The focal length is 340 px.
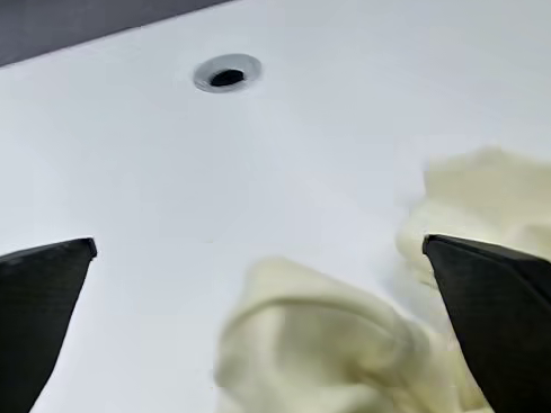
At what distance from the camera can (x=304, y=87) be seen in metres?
0.297

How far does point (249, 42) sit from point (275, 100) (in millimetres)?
117

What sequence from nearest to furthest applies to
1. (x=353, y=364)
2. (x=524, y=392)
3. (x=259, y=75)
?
(x=524, y=392) → (x=353, y=364) → (x=259, y=75)

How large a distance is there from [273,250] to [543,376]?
0.139 meters

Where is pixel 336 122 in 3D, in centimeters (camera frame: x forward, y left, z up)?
(25.9, -4.5, 6.2)

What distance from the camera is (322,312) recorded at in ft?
0.348

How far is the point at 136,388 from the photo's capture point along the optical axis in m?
0.144

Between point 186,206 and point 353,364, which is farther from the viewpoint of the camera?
point 186,206

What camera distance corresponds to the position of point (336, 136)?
0.812 feet

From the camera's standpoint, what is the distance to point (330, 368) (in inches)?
4.05

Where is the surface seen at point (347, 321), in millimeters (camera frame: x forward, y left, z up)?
(107, -23, -37)

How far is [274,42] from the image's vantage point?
362 millimetres

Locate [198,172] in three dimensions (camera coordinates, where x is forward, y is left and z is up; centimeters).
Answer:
(24.1, 5.3, 2.3)

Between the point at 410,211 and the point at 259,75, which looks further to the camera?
the point at 259,75

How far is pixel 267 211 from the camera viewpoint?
207 millimetres

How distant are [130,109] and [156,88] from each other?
35 millimetres

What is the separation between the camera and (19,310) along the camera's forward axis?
2.76 inches

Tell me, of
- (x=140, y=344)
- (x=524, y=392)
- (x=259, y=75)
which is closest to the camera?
(x=524, y=392)

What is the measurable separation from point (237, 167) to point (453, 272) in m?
0.176

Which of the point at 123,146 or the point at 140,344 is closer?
the point at 140,344

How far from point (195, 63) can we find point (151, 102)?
0.231 feet

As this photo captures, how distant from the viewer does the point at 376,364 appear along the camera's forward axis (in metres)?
0.106

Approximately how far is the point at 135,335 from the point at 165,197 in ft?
0.312
